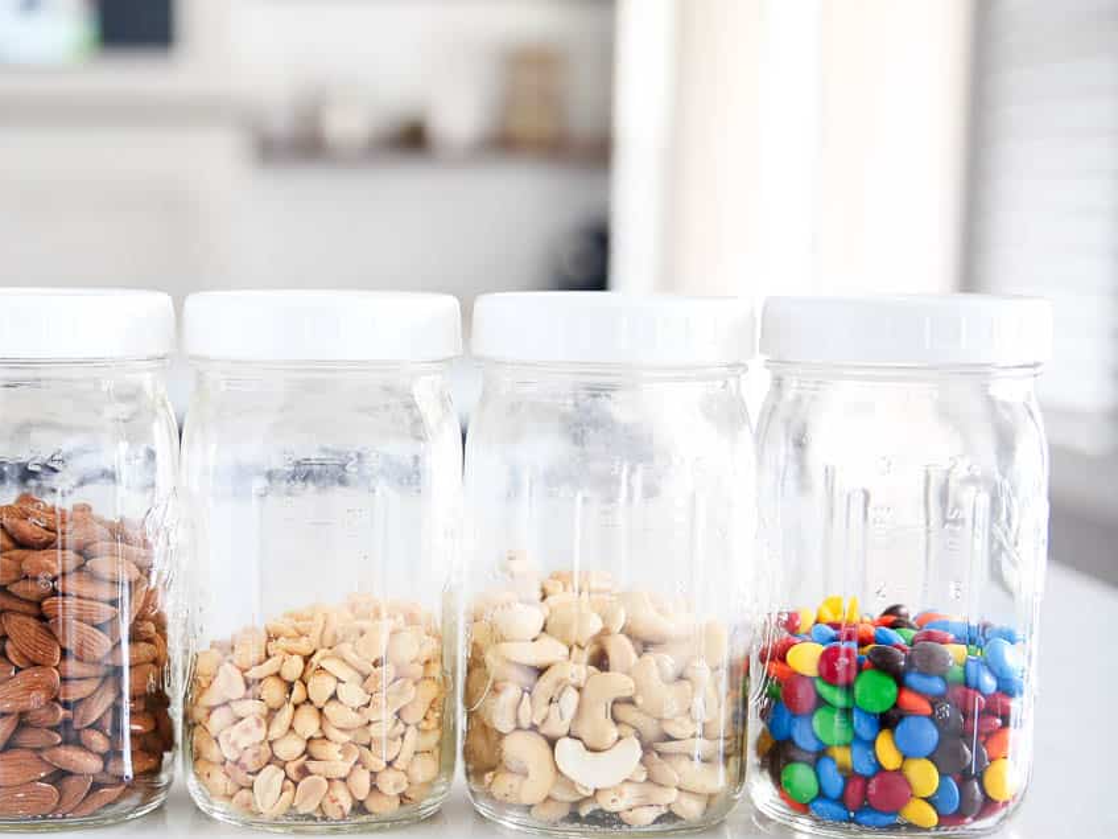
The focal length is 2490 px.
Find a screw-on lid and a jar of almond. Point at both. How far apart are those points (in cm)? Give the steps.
Screw-on lid: pixel (906, 330), depth ≈ 78.7 cm
Jar of almond: pixel (38, 552), depth ≈ 80.1 cm
Gap across the image ≈ 28.5 cm
Depth gap = 80.1 - 78.7 = 1.4 cm
Total distance = √(gap across the image² + depth gap²) = √(28.5² + 1.4²) = 28.5 cm
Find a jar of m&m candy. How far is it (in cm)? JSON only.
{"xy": [898, 562], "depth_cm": 82.8}
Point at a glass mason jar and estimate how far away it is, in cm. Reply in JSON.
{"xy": [321, 554], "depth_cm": 82.0}
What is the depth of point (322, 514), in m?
0.817
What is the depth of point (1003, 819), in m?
0.818
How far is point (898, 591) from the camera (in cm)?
83.1
